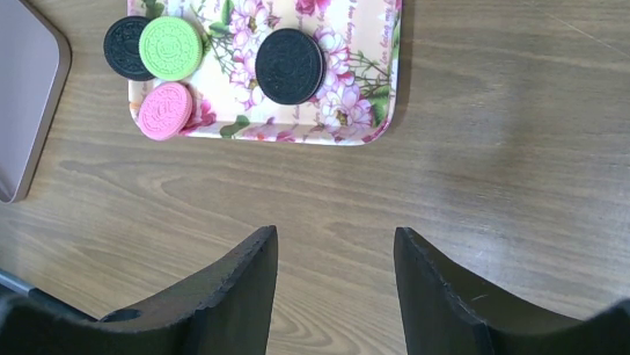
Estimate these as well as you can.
If this image were rotated 180 degrees, which side of the green round cookie at x=170, y=46 would the gripper be on, left or right?
(a) right
(b) left
b
Which side edge of the image does the green round cookie at x=170, y=46 manage to be nearer to than the black cookie at x=291, y=62, right or left?
(a) right
(b) left
b
If the black cookie at x=291, y=62 tows the pink cookie at x=165, y=111 behind it, which way is the pair heading in the image, left or right?
(a) right
(b) left
a
Which side of the pink cookie at x=165, y=111 is its near side to the gripper, left or right, as the camera sees it?
(a) right
(b) left
a
